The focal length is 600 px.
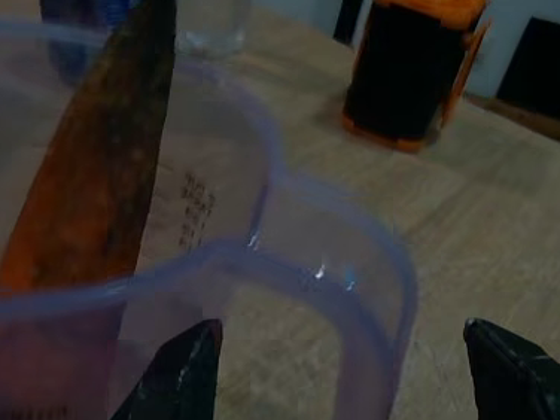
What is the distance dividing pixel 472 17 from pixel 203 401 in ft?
0.95

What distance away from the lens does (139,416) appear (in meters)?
0.07

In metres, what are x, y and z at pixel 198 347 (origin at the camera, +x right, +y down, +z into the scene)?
(-0.013, 0.022, 0.092)

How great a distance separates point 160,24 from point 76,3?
0.22 metres

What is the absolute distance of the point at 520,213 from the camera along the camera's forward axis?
299 millimetres

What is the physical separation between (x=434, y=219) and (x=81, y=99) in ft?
0.66

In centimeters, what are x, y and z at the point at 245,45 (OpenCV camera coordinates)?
(-2.3, -11.1, 41.7)

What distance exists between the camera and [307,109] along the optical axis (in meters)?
0.35

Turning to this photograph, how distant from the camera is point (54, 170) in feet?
0.38

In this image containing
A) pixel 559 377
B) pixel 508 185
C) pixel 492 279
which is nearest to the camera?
pixel 559 377

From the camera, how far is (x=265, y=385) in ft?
0.58

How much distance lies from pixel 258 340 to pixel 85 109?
0.10m

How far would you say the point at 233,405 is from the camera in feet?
0.56

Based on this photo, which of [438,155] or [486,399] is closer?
[486,399]

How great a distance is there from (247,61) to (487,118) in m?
0.16

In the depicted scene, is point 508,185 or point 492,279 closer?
point 492,279

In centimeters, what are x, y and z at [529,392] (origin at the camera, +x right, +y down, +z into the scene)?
(3.5, 2.5, 7.9)

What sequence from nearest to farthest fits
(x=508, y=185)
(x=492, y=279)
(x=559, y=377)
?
(x=559, y=377)
(x=492, y=279)
(x=508, y=185)

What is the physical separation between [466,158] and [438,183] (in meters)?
0.04

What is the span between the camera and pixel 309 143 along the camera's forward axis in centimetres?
31.3

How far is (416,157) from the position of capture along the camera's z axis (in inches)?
12.84

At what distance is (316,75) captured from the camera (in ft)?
1.30

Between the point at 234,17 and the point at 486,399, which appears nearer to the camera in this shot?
the point at 486,399
